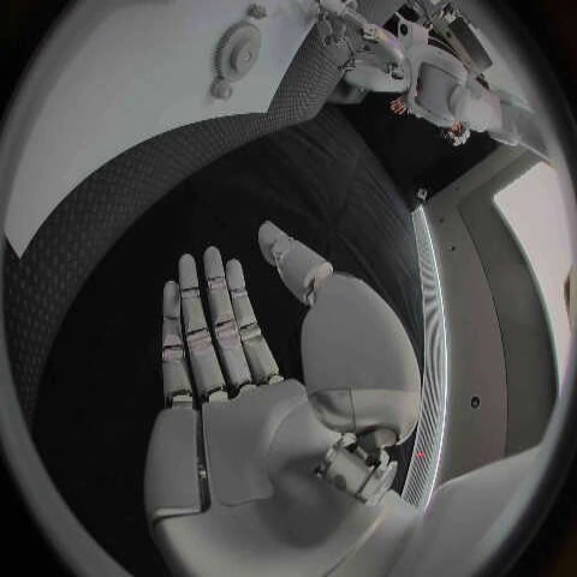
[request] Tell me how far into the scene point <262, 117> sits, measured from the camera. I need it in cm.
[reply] about 27.0 centimeters
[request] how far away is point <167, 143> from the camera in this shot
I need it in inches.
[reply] about 5.2 inches
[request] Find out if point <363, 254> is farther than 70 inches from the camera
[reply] no
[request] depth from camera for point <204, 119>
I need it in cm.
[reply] about 15.2 centimeters
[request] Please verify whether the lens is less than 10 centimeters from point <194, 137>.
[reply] no
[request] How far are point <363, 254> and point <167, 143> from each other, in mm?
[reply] about 1189 millimeters
